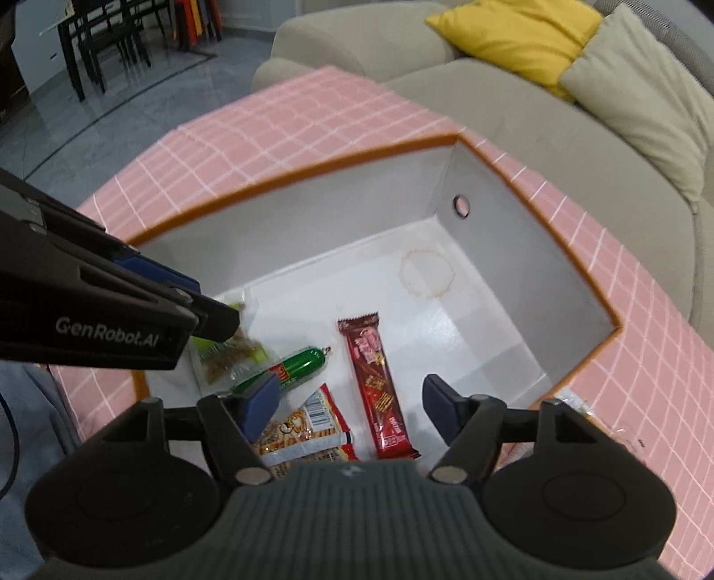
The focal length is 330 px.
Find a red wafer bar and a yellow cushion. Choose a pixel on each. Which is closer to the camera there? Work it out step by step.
Red wafer bar: pixel (385, 417), depth ≈ 24.5 cm
Yellow cushion: pixel (529, 45), depth ≈ 53.1 cm
Compare the depths: 24.5 < 53.1
Closer to the camera: red wafer bar
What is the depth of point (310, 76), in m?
0.535
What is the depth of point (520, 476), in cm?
5.2
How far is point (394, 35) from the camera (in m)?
0.587
